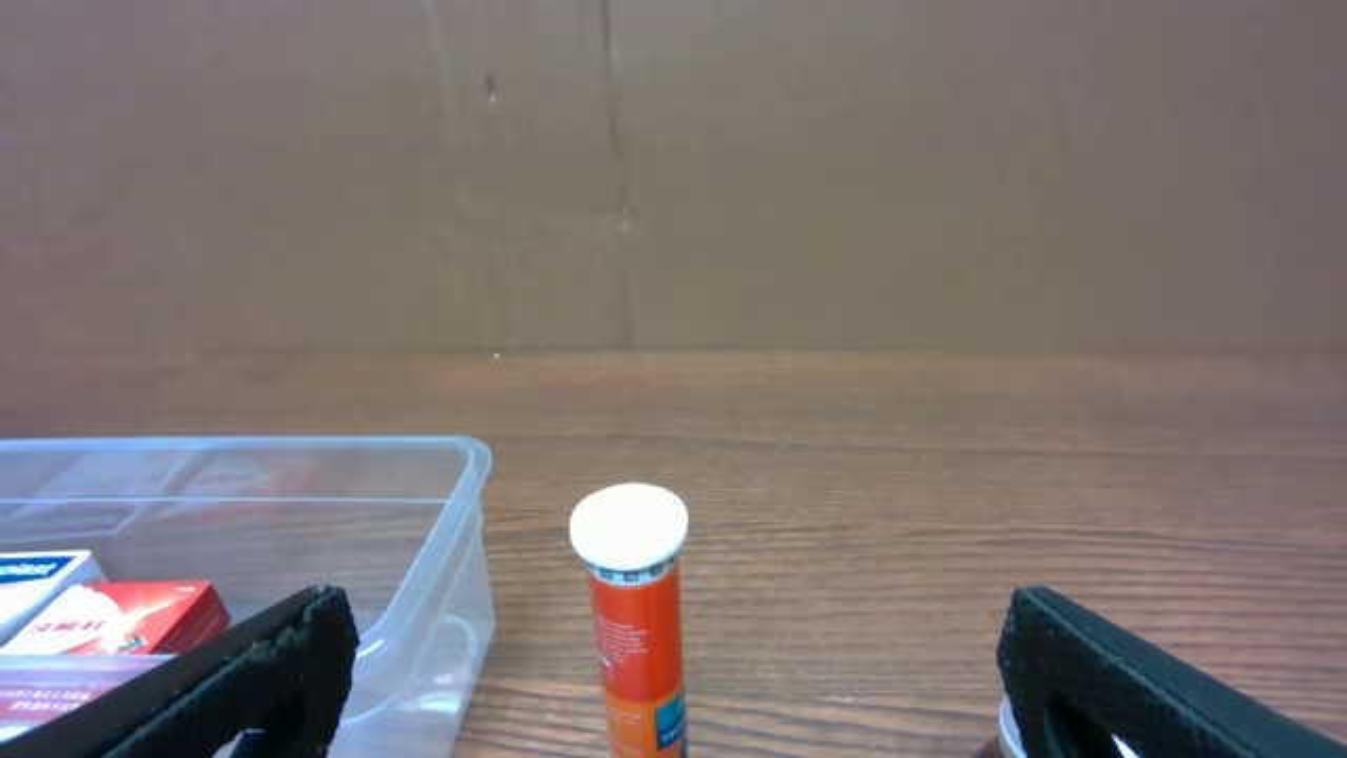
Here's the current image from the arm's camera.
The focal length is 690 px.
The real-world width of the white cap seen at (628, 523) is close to 33 mm.
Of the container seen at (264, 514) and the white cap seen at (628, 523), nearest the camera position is the white cap.
